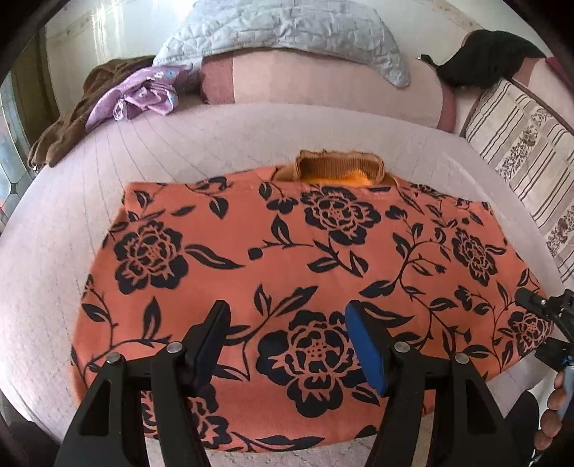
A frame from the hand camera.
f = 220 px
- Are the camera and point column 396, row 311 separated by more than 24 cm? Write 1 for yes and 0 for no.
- 0
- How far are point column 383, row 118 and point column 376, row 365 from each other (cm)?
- 57.8 cm.
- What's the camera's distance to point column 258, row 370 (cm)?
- 11.4 cm.
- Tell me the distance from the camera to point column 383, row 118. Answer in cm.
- 46.0 cm.
